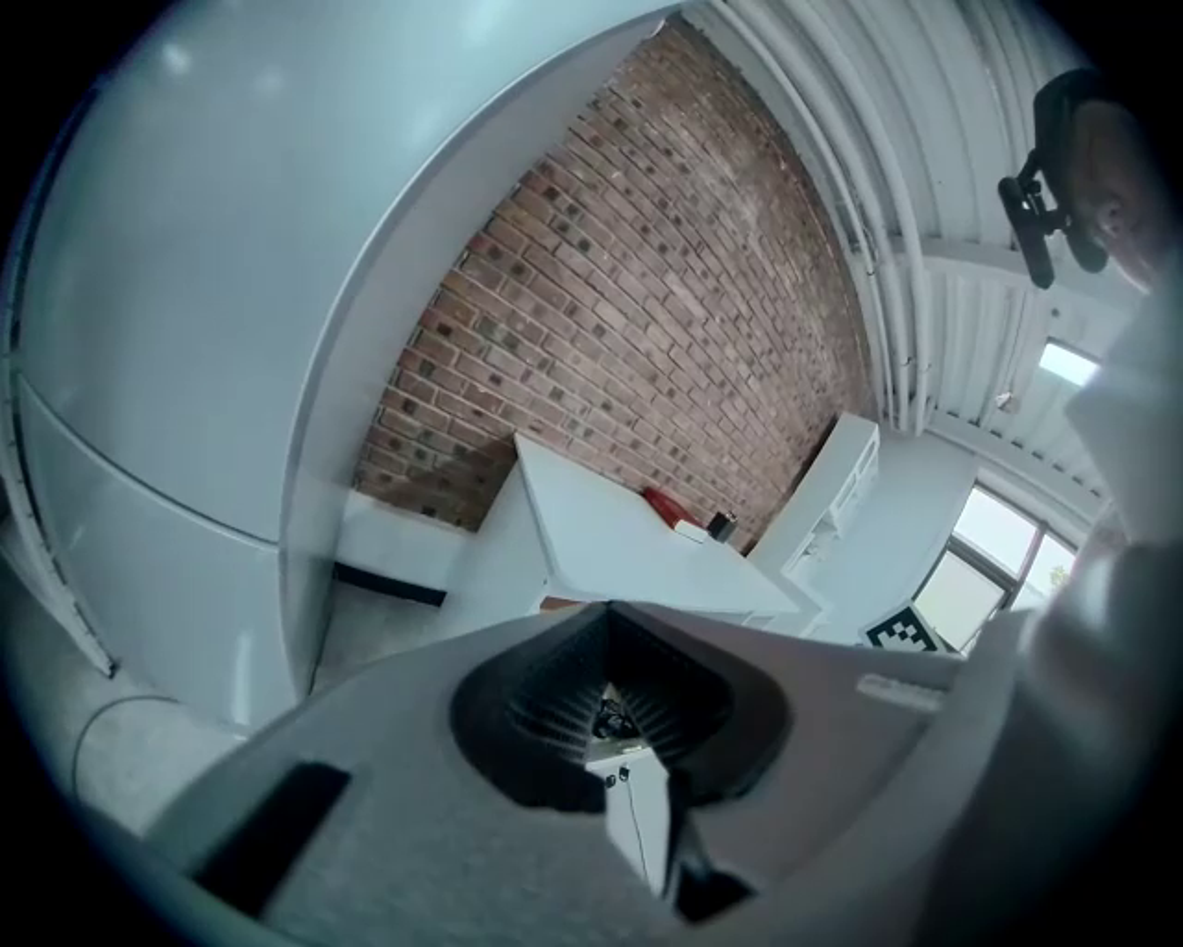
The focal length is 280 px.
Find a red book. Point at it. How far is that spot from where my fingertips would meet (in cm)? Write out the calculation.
Where the fingertips would meet: pixel (620, 598), depth ≈ 11.0 cm
Red book: pixel (671, 511), depth ≈ 98.2 cm
Ahead = object depth - fingertip depth = 98.2 - 11.0 = 87.2 cm
Right of the fingertips ≈ 24.7 cm
Down from the fingertips ≈ 9.4 cm
Distance = sqrt(ahead^2 + right^2 + down^2) = sqrt(87.2^2 + 24.7^2 + 9.4^2) = 91.1 cm
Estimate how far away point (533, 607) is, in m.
0.421
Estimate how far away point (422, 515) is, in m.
0.821
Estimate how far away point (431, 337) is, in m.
0.627
